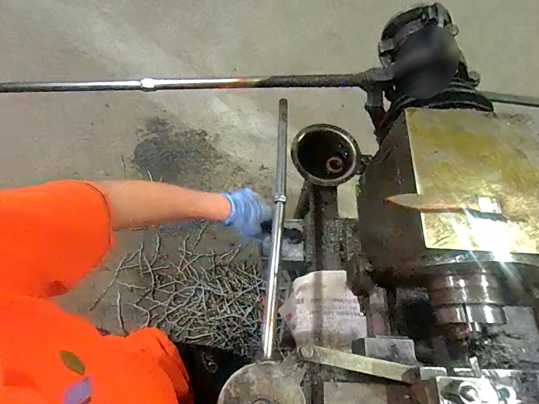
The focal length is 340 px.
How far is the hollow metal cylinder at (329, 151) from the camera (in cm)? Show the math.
Opposite edges: (290, 154), (361, 154)
Real size: about 14.1 cm
Size in pixels = 361 - 290 = 71 px
Distance = focal length * real size / size in pixels = 340 * 14.1 / 71 = 67.5 cm
